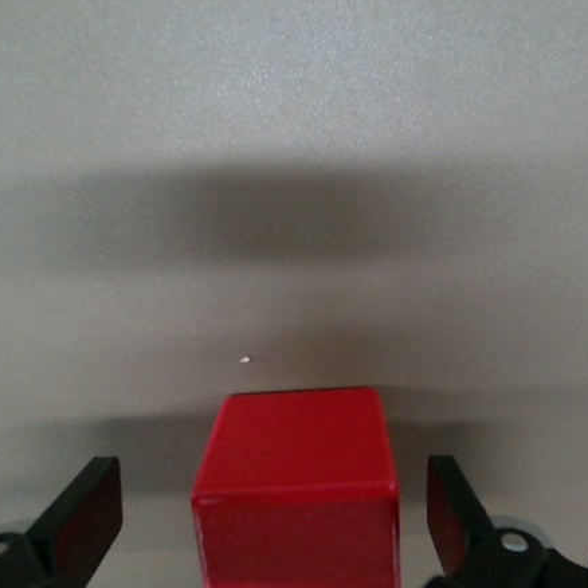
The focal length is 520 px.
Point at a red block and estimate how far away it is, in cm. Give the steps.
Location: (296, 497)
Opposite edges: (193, 487), (396, 487)
Size in pixels = 396 - 193 = 203 px
Real size ≈ 4.9 cm
Depth = focal length * real size / size in pixels = 520 * 4.9 / 203 = 12.6 cm
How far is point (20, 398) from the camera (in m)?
0.16
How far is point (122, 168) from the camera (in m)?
0.14
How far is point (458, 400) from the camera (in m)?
0.16
